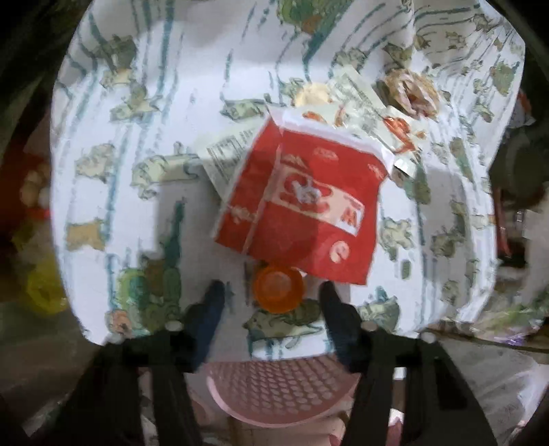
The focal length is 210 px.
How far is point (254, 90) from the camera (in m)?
0.15
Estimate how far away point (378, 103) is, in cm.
16.7
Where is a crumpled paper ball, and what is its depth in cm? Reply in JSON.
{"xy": [410, 91], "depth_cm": 14.4}
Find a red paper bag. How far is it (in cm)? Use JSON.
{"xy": [302, 212], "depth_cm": 10.4}
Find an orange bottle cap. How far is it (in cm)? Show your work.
Location: (279, 288)
Opposite edges: (252, 287), (305, 291)
Size in pixels = sqrt((305 - 252)**2 + (291 - 287)**2) = 53 px
Real size ~ 3.1 cm
Distance from the camera = focal length * real size / size in pixels = 210 * 3.1 / 53 = 12.3 cm
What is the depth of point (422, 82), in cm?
13.4
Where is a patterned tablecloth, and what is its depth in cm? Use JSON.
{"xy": [212, 85], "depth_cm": 14.4}
